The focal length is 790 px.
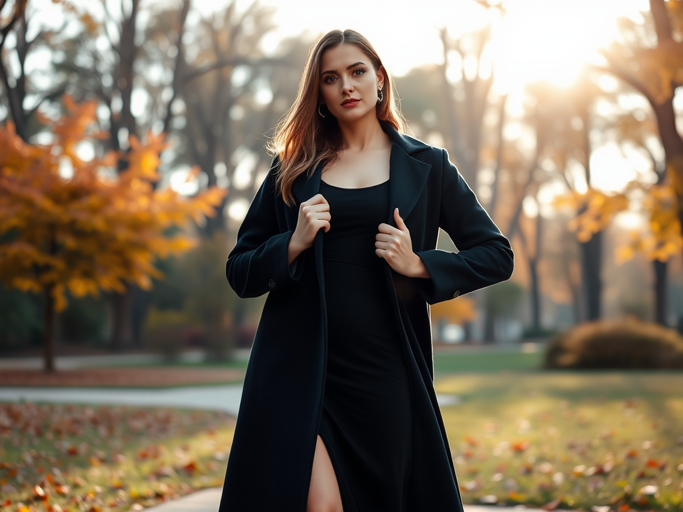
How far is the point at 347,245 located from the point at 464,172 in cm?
2862

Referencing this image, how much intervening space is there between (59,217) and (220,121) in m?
18.9

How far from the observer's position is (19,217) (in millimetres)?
14250

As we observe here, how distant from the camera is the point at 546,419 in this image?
32.9 ft

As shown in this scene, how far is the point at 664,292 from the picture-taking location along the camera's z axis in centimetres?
2783

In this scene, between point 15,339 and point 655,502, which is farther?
point 15,339

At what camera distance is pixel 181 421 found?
10141 mm

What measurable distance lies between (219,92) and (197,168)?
698 inches

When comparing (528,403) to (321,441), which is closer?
(321,441)

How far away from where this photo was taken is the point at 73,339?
3042cm

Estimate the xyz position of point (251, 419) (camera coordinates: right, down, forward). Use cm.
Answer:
(-30, 55, 264)

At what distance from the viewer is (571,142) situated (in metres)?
33.2

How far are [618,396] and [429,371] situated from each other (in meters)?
9.98

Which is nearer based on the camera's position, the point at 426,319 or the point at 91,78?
the point at 426,319

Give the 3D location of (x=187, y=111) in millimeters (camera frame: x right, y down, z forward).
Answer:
(-6619, -6217, 33844)

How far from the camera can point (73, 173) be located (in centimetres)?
1502

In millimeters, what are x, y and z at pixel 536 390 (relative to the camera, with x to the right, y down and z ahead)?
(3351, 2308, 13500)

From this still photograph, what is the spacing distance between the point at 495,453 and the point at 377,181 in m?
5.52

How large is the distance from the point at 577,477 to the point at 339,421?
13.8ft

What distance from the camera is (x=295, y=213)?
2838 millimetres

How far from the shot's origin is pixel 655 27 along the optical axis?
8797 mm

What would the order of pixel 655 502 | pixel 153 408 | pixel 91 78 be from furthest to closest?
pixel 91 78
pixel 153 408
pixel 655 502

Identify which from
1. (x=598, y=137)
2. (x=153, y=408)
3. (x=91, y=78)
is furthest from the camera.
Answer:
(x=598, y=137)
